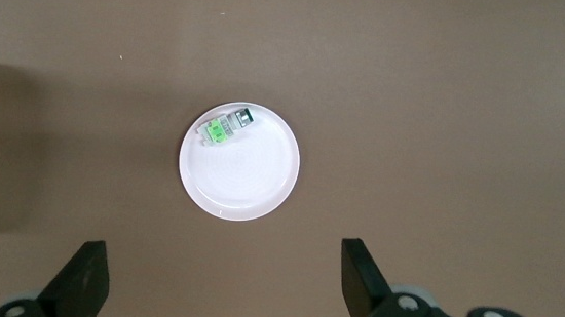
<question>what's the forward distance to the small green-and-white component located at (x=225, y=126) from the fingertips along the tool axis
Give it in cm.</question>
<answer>42.8</answer>
